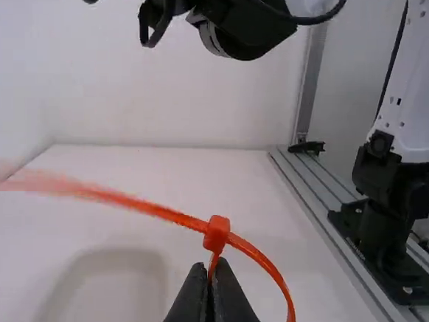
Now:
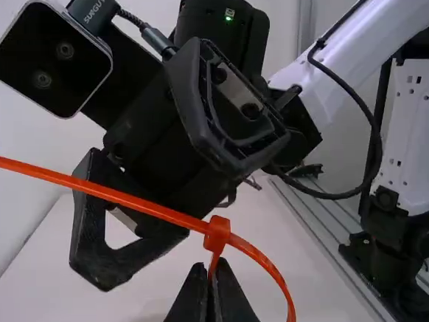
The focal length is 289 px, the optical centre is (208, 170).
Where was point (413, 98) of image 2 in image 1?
[423, 22]
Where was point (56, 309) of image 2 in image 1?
[20, 235]
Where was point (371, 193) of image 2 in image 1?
[367, 141]
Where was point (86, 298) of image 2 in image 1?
[54, 230]
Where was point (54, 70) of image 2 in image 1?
moved
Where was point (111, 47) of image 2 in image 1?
moved
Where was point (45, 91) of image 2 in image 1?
moved
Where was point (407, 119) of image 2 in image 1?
[417, 49]
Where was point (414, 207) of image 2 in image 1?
[410, 153]
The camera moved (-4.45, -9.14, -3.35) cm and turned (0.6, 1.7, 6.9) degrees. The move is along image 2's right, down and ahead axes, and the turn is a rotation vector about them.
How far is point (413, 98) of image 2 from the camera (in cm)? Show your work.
In image 1: (423, 22)
Lens distortion: small
With the camera's turn undone = (423, 22) rotated by (-0.6, -1.7, -6.9) degrees = (390, 5)
Disparity in y = 5 - 98 = -93 px
Pixels from centre = 5 - 170 = -165 px
Depth = (focal length * move down - pixels from centre * move ahead) / disparity = (289 * (-9.14) - (-165) * (-3.35)) / (-93) = (-2641.46 - 552.75) / (-93) = -3194.21 / (-93) = 34.3 cm
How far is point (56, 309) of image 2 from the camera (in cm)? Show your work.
In image 1: (20, 235)
Lens distortion: small
With the camera's turn undone = (20, 235) rotated by (-0.6, -1.7, -6.9) degrees = (17, 263)
Disparity in y = 263 - 309 = -46 px
Pixels from centre = 263 - 170 = 93 px
Depth = (focal length * move down - pixels from centre * move ahead) / disparity = (289 * (-9.14) - 93 * (-3.35)) / (-46) = (-2641.46 - (-311.55)) / (-46) = -2329.91 / (-46) = 50.7 cm
